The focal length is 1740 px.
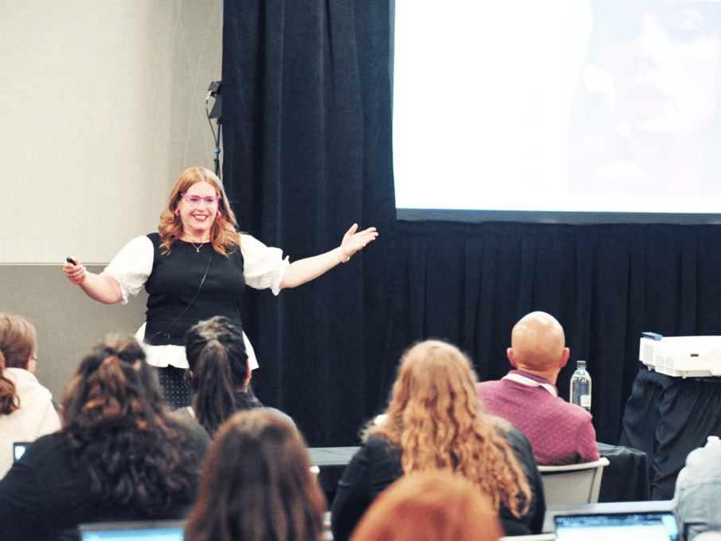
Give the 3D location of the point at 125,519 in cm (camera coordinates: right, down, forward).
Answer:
(-42, 45, 314)

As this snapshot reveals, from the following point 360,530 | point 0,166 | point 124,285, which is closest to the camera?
point 360,530

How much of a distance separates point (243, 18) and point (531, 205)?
6.43ft

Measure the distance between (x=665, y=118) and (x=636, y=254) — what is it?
0.79m

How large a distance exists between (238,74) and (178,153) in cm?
60

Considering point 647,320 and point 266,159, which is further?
point 647,320

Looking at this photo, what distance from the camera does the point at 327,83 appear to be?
861 centimetres

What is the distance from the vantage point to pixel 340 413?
8.65 meters

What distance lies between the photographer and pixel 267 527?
8.00 feet

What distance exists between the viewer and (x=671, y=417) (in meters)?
7.49

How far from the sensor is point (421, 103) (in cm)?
905

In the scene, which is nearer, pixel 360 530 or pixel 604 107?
pixel 360 530

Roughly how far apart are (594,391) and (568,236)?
34.7 inches

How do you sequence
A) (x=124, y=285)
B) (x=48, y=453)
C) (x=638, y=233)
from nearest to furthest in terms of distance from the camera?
(x=48, y=453) < (x=124, y=285) < (x=638, y=233)

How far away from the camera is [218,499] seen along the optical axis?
8.15ft

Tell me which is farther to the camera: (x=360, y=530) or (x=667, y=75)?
(x=667, y=75)

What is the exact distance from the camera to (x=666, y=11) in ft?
30.9

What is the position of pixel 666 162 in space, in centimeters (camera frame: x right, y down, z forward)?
(167, -59, 947)

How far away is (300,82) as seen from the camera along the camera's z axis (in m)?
8.48

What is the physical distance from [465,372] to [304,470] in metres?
1.16

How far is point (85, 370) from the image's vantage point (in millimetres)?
3288

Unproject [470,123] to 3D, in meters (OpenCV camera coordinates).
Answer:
(0.58, -0.77, 9.13)

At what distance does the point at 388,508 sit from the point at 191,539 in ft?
2.56
